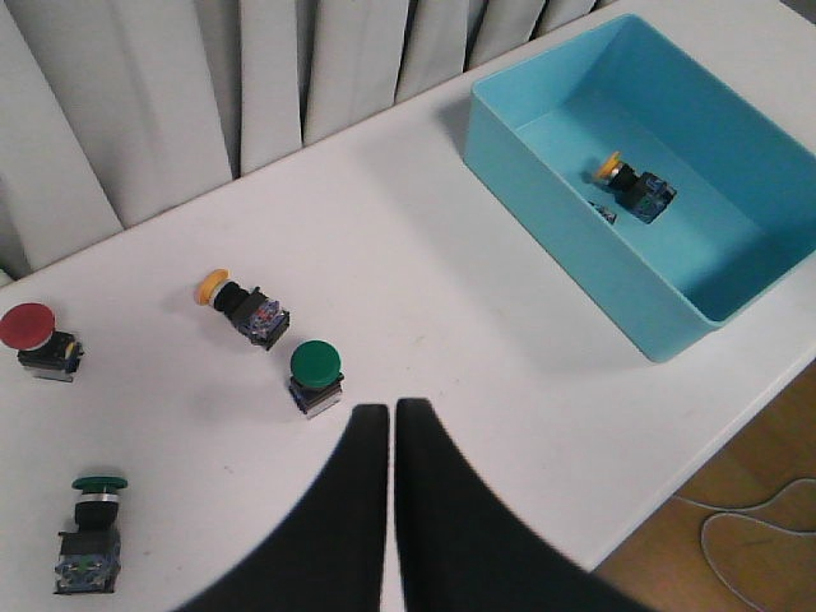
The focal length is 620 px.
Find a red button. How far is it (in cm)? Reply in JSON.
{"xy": [32, 338], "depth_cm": 46.7}
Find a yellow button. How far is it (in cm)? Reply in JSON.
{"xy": [239, 300], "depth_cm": 55.0}
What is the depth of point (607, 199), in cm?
68.2
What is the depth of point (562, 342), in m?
0.597
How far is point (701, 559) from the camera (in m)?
1.307
